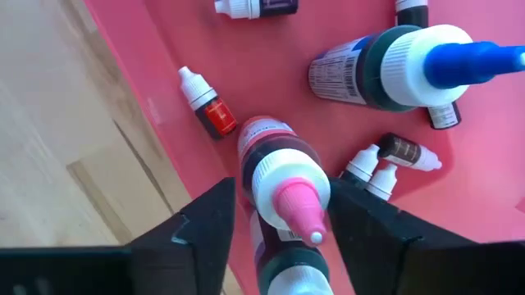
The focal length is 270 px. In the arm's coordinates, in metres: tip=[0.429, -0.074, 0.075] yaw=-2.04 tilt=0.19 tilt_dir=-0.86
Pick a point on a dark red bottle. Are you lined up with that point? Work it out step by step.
Dark red bottle: pixel (275, 147)
Going straight down, the gripper lands at: (287, 193)
Gap right in the image: about -0.005 m
Gap up in the image: about 0.019 m
Image right, in the arm's axes = (cos(yaw), sin(yaw)) = (cos(-2.04), sin(-2.04)) = (-0.452, -0.892)
Image up, in the arm's axes = (-sin(yaw), cos(yaw)) = (0.892, -0.452)
Move = gap right * image right + gap up * image up = -0.005 * (-0.452, -0.892) + 0.019 * (0.892, -0.452) = (0.019, -0.004) m
New position = tip + move = (0.429, -0.074) + (0.019, -0.004) = (0.448, -0.078) m
Distance to move = sqrt(0.019^2 + (-0.004)^2) = 0.019 m
Lined up (within 0.02 m)? 0.019 < 0.02, so yes
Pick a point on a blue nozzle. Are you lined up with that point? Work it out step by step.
Blue nozzle: pixel (461, 65)
Going straight down, the gripper lands at: (287, 193)
Gap right in the image: about 0.044 m
Gap up in the image: about 0.047 m
Image right, in the arm's axes = (cos(yaw), sin(yaw)) = (cos(-2.04), sin(-2.04)) = (-0.452, -0.892)
Image up, in the arm's axes = (-sin(yaw), cos(yaw)) = (0.892, -0.452)
Move = gap right * image right + gap up * image up = 0.044 * (-0.452, -0.892) + 0.047 * (0.892, -0.452) = (0.022, -0.060) m
New position = tip + move = (0.429, -0.074) + (0.022, -0.060) = (0.451, -0.134) m
Distance to move = sqrt(0.022^2 + (-0.060)^2) = 0.064 m
Lined up (within 0.02 m)? 0.064 >= 0.02, so no
